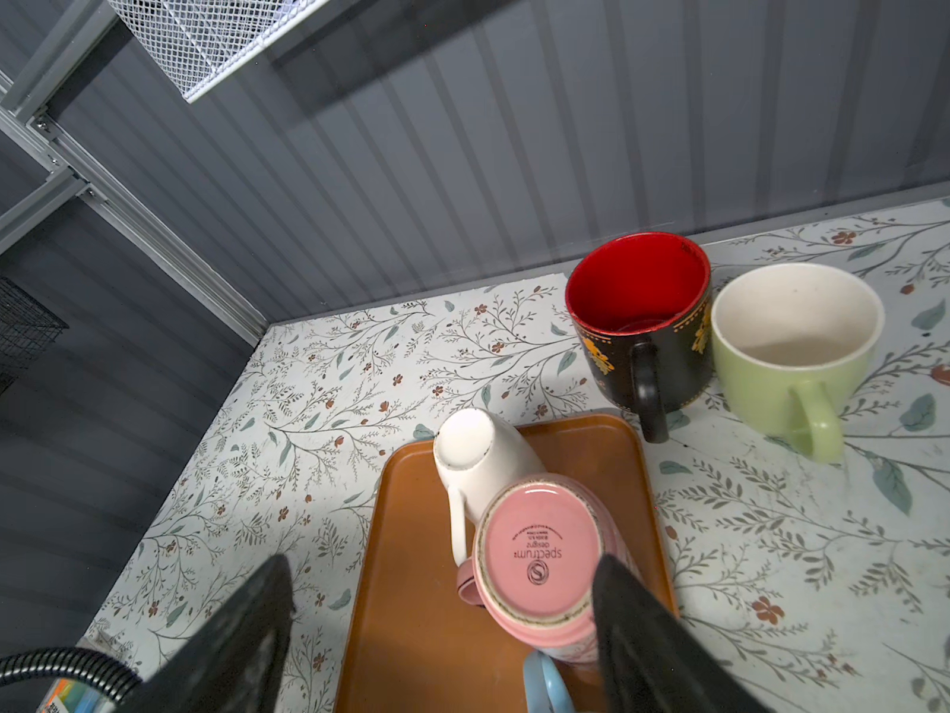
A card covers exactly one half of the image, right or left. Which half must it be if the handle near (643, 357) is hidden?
Right

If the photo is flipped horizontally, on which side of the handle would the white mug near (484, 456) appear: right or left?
Right

